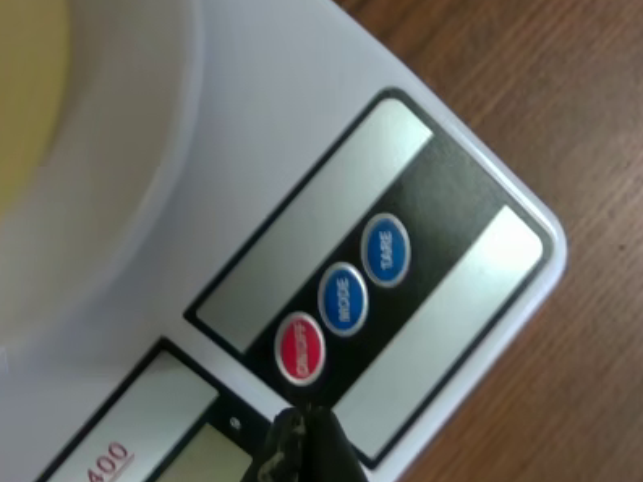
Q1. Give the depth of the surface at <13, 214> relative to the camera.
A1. From the look of it, the surface at <13, 214> is 93mm from the camera.

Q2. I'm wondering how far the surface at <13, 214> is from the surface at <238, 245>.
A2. Between the surface at <238, 245> and the surface at <13, 214>, the distance is 42mm.

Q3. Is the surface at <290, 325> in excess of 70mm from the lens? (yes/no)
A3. Yes.

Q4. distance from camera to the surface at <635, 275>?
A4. In camera coordinates, the surface at <635, 275> has a depth of 142mm.

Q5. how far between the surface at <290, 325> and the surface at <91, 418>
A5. As the crow flies, the surface at <290, 325> to the surface at <91, 418> is 46mm.

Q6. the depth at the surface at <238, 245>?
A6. In this image, the depth of the surface at <238, 245> is roughly 112mm.

